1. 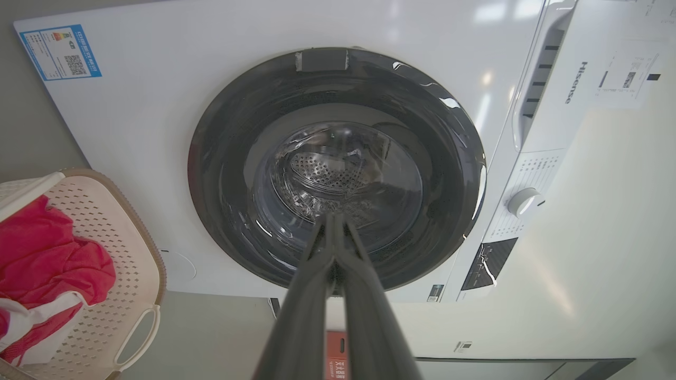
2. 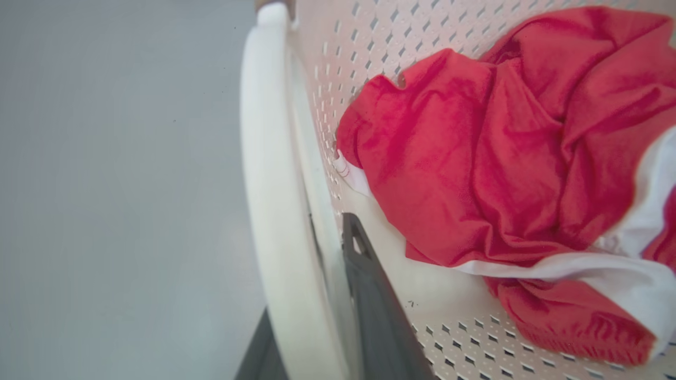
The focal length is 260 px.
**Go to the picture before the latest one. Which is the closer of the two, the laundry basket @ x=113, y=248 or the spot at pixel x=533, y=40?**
the spot at pixel x=533, y=40

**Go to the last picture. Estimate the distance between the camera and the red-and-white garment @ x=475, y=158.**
approx. 6.8 in

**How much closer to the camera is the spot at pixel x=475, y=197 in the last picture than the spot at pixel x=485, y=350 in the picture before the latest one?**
40.6 in

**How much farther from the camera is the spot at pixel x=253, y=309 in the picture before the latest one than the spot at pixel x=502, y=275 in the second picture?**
40.8 in

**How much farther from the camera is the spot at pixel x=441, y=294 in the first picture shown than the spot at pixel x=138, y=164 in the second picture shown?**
15.8 in

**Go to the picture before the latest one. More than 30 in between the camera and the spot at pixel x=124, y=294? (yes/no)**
no

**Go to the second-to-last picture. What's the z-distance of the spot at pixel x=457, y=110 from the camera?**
approx. 13.6 in

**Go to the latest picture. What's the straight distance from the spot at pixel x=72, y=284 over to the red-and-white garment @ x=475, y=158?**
approx. 12.6 in

